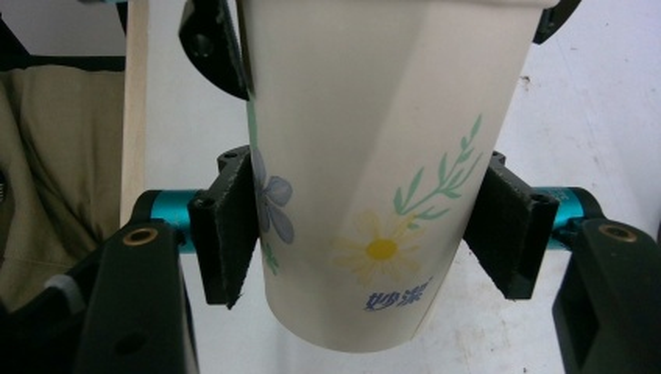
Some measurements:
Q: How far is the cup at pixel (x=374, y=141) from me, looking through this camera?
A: About 0.055 m from the camera.
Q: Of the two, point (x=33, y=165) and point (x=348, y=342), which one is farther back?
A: Point (x=33, y=165) is more distant.
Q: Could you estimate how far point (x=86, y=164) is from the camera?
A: Roughly 0.276 m.
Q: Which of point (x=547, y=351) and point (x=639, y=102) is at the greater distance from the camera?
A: It's point (x=639, y=102).
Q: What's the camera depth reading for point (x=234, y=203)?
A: Maybe 0.070 m.
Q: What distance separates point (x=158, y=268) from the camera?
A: The camera is 0.052 m from point (x=158, y=268).
